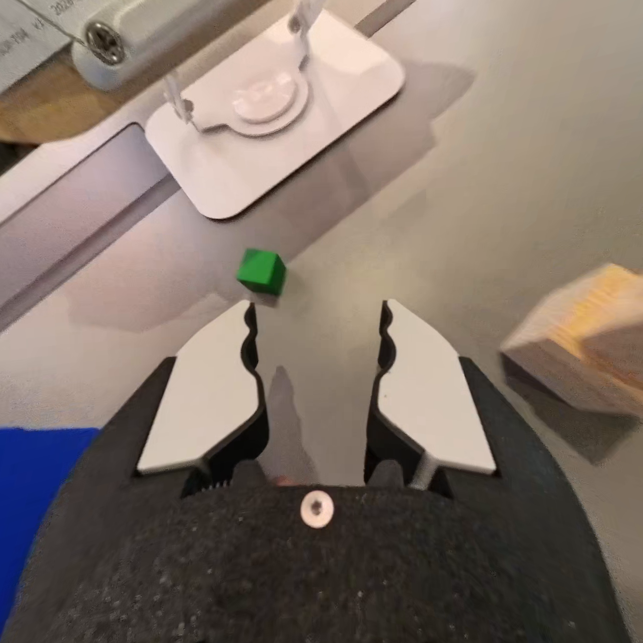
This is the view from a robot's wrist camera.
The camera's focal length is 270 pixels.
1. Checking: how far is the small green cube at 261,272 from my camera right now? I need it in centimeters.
19.3
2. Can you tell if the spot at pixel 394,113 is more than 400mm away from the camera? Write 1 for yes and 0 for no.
0
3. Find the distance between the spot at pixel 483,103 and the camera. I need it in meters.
0.225
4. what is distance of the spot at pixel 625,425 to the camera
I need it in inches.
6.1
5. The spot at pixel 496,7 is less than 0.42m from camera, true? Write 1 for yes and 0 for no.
1
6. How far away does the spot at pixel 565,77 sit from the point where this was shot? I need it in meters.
0.218
